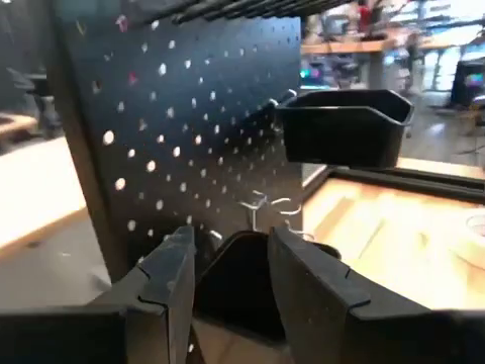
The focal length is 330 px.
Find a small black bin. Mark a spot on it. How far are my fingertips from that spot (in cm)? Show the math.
Where the fingertips would meet: pixel (241, 242), depth ≈ 11.0 cm
Small black bin: pixel (346, 124), depth ≈ 28.0 cm
Ahead = object depth - fingertip depth = 28.0 - 11.0 = 17.0 cm
Right of the fingertips ≈ 10.6 cm
Down from the fingertips ≈ -7.1 cm
Straight-line distance = sqrt(ahead^2 + right^2 + down^2) = sqrt(17.0^2 + 10.6^2 + (-7.1)^2) = 21.3 cm
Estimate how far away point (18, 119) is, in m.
2.21
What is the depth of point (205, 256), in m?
0.25
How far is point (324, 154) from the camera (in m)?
0.30
